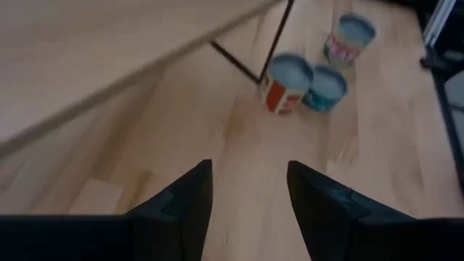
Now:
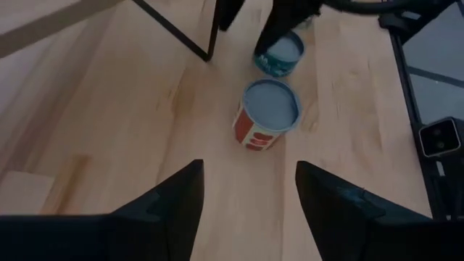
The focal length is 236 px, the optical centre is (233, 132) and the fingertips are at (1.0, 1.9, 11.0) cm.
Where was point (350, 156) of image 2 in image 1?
[390, 193]
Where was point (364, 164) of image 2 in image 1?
[405, 202]
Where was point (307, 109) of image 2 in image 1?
[348, 143]
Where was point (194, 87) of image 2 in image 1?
[245, 114]
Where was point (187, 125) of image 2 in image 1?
[236, 151]
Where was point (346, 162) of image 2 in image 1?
[387, 198]
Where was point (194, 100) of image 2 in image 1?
[244, 127]
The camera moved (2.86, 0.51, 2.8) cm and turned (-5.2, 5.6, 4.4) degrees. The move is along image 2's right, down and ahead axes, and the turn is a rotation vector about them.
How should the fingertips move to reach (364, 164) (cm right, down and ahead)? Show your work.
Match in image 1: (405, 202)
Lens distortion: small
With the camera's turn undone = (405, 202) rotated by (5.2, -5.6, -4.4) degrees = (373, 164)
Shift in x = 373 - 364 = 9 px, too small to triangulate
Estimated depth ≈ 29.9 cm
Right of the camera ≈ 16.8 cm
Down from the camera ≈ 4.0 cm
Offset = (right, down, depth) - fingertips = (16.8, 4.0, 29.9) - (1.0, 1.9, 11.0) = (15.8, 2.1, 18.9) cm
Between the fingers? no
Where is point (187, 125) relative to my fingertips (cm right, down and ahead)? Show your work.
Match in image 1: (236, 151)
Lens distortion: small
With the camera's turn undone = (236, 151) rotated by (5.2, -5.6, -4.4) degrees = (214, 130)
Shift in x = 214 - 187 = 27 px
Pixels from centre = 214 - 233 = -19 px
Depth = (focal length × move right - pixels from centre × move ahead) / shift = (236 × 2.86 - (-19) × 2.8) / 27 = (674.96 - (-53.2)) / 27 = 728.16 / 27 = 27.0 cm
Right of the camera = (x - centre x) × depth / focal length = (187 - 233) × 27.0 / 236 = -5.3 cm
Down from the camera = (y - centre y) × depth / focal length = (125 - 132) × 27.0 / 236 = -0.8 cm
Offset = (right, down, depth) - fingertips = (-5.3, -0.8, 27.0) - (1.0, 1.9, 11.0) = (-6.3, -2.7, 16.0) cm
Between the fingers? no
